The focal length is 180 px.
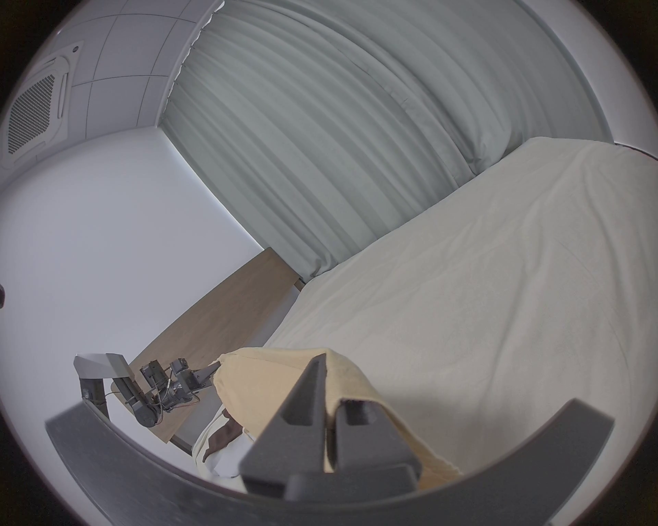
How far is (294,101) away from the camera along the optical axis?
0.87 m

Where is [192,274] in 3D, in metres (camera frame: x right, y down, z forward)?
(-0.947, 0.076, 1.058)

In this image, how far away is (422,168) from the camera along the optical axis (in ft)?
2.91

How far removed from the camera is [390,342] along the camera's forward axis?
1.279ft

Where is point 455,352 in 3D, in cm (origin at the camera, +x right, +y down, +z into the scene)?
(22.5, 15.6, 25.2)

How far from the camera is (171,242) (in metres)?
1.03

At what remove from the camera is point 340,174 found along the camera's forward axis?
3.456ft

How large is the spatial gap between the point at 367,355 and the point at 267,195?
1.31 m

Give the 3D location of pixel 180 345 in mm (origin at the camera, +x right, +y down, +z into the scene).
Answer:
(-820, 454, 754)

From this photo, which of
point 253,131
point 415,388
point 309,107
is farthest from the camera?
point 253,131

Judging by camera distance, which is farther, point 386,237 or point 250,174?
point 250,174

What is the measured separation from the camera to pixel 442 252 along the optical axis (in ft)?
1.73

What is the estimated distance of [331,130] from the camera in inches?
36.27

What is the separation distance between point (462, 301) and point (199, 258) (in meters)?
1.49

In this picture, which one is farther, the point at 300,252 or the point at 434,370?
the point at 300,252

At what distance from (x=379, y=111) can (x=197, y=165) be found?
157.6 cm

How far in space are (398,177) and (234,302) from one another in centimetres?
131.0

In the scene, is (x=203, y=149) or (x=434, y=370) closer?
(x=434, y=370)

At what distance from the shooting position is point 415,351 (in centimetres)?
31.9

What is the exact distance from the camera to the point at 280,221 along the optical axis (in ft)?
4.44

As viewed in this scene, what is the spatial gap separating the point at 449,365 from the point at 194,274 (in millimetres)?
1413

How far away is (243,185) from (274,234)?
47.5 cm

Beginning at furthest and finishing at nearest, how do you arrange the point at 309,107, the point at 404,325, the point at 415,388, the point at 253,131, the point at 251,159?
the point at 251,159 > the point at 253,131 > the point at 309,107 > the point at 404,325 > the point at 415,388
